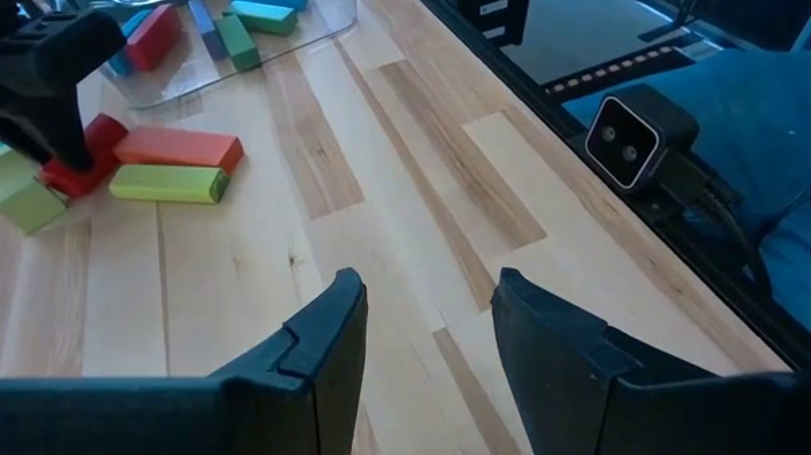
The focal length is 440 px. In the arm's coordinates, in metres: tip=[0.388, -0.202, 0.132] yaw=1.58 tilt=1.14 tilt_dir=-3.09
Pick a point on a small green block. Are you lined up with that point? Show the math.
Small green block: pixel (30, 206)
Spot straight below the gripper: (437, 445)
Error right in the picture ≈ -0.256 m
Error up in the picture ≈ 0.142 m
Picture right, in the arm's axes = (cos(yaw), sin(yaw)) = (cos(1.58), sin(1.58)) = (-0.009, 1.000)
Picture up, in the arm's axes = (-sin(yaw), cos(yaw)) = (-1.000, -0.009)
Move = error right · picture right + error up · picture up = -0.256 · (-0.009, 1.000) + 0.142 · (-1.000, -0.009) = (-0.140, -0.257) m
Goal = tip + move = (0.388, -0.202) + (-0.140, -0.257) = (0.248, -0.459) m
Length of the move = √((-0.140)² + (-0.257)²) = 0.293 m
Lined up (within 0.02 m)? 0.293 ≥ 0.02, so no
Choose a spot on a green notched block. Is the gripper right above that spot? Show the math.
Green notched block: pixel (271, 19)
Spot straight below the gripper: (437, 445)
Error right in the picture ≈ -0.126 m
Error up in the picture ≈ 0.360 m
Picture right, in the arm's axes = (cos(yaw), sin(yaw)) = (cos(1.58), sin(1.58)) = (-0.009, 1.000)
Picture up, in the arm's axes = (-sin(yaw), cos(yaw)) = (-1.000, -0.009)
Move = error right · picture right + error up · picture up = -0.126 · (-0.009, 1.000) + 0.360 · (-1.000, -0.009) = (-0.359, -0.129) m
Goal = tip + move = (0.388, -0.202) + (-0.359, -0.129) = (0.029, -0.331) m
Length of the move = √((-0.359)² + (-0.129)²) = 0.381 m
Lined up (within 0.02 m)? 0.381 ≥ 0.02, so no
